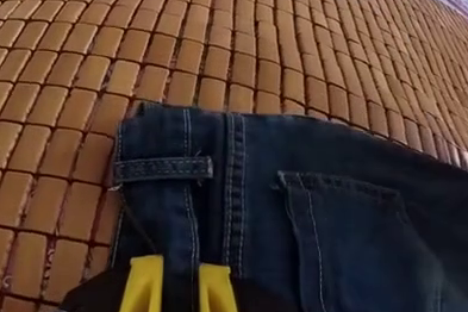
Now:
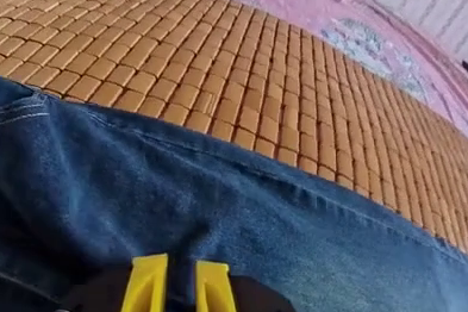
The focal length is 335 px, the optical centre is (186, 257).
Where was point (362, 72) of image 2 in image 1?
out of view
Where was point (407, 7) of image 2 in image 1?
out of view
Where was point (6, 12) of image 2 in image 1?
out of view
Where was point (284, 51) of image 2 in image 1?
out of view
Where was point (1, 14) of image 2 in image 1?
out of view
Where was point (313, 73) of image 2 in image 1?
out of view
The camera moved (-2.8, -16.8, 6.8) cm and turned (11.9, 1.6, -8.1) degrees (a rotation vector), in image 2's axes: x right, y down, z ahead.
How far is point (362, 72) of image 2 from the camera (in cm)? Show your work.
Same point in image 1: out of view, so can't triangulate
Depth by eye: about 64.6 cm
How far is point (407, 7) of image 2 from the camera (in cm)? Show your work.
Same point in image 1: out of view, so can't triangulate
Depth by eye: about 139.9 cm
